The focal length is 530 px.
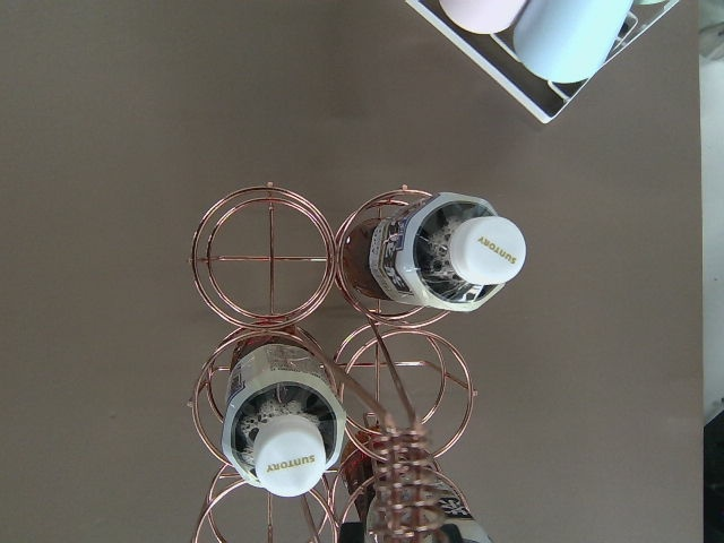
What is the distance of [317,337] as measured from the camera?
49.2 cm

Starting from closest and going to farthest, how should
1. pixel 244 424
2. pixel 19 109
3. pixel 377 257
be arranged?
pixel 244 424
pixel 377 257
pixel 19 109

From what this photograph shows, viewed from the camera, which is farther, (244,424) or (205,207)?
(205,207)

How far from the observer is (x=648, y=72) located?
505 mm

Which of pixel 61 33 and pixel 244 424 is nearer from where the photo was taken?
pixel 244 424

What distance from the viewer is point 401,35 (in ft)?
1.632

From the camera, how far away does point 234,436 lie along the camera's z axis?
279 mm

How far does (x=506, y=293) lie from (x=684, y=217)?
0.189m

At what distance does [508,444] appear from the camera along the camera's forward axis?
0.498 meters

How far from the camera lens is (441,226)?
0.295 metres

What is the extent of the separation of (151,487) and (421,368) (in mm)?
273

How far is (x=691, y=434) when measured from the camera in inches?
19.86

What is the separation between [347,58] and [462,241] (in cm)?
29.7

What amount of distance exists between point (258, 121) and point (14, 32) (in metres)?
0.239

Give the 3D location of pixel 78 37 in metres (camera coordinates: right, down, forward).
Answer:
(-0.263, -0.219, 0.484)

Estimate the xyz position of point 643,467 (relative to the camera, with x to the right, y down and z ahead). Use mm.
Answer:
(269, 185, 503)

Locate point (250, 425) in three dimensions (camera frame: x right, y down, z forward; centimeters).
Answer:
(-5.8, 7.9, 27.3)

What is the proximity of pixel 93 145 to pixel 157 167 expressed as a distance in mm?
62

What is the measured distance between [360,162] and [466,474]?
0.311m

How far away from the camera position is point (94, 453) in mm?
482

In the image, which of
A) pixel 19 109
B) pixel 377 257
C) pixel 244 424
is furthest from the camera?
pixel 19 109

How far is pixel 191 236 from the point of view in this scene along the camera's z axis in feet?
1.600
